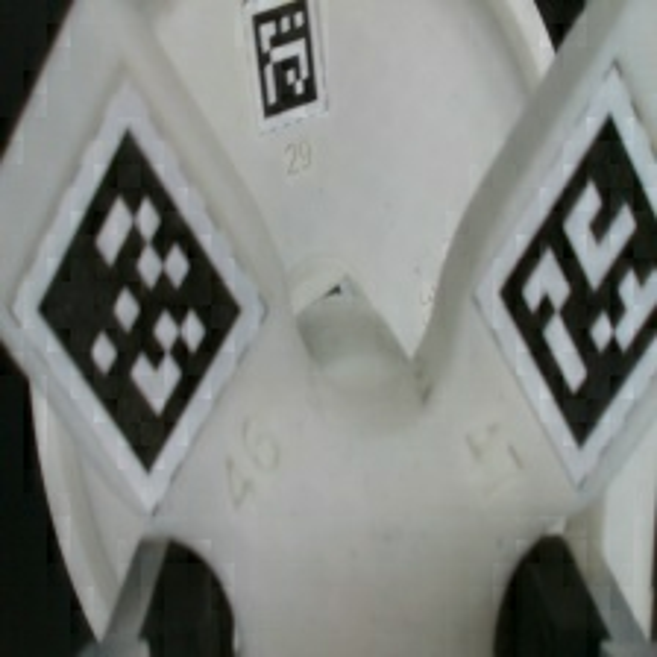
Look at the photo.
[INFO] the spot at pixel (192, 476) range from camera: 6 centimetres
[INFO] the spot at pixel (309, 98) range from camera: 17 centimetres
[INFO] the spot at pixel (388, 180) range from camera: 17 centimetres
